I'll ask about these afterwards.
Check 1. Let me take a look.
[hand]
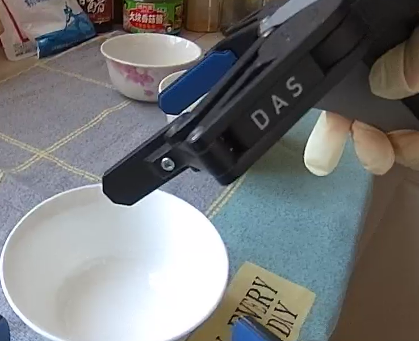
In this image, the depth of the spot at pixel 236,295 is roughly 25.5 cm.
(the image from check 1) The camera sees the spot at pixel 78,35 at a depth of 57.9 cm.
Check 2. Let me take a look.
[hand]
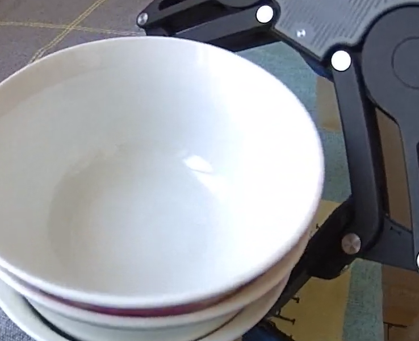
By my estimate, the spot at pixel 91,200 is 14.9 cm from the camera.
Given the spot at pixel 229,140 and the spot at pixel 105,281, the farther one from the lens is the spot at pixel 229,140.
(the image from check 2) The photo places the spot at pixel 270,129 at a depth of 13.7 cm.
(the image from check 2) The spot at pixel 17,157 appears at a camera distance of 13.2 cm.
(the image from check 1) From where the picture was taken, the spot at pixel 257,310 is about 24.7 cm away.
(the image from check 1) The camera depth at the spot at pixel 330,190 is 36.3 cm.
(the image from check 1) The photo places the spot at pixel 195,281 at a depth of 18.1 cm.
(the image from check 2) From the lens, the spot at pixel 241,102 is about 14.7 cm away.
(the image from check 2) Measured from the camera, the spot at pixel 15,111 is 13.4 cm away.
